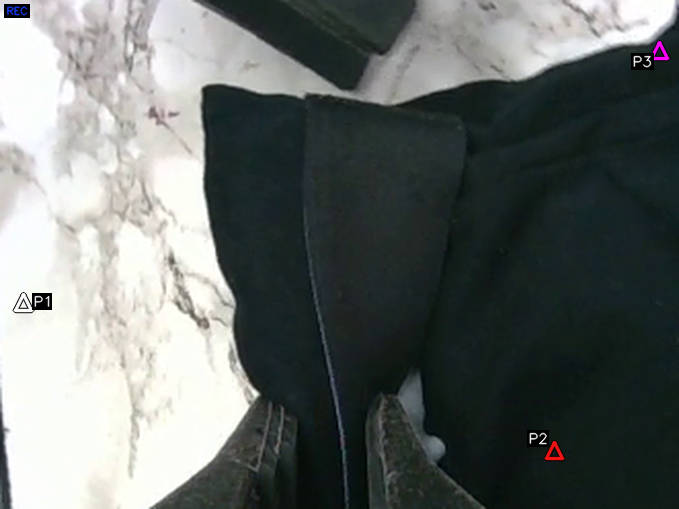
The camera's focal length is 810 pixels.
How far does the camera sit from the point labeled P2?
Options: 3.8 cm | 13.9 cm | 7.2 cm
13.9 cm
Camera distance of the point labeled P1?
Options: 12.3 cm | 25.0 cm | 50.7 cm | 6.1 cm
25.0 cm
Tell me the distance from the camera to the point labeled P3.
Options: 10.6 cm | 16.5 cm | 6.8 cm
16.5 cm
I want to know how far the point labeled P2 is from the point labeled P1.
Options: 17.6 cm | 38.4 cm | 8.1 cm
17.6 cm
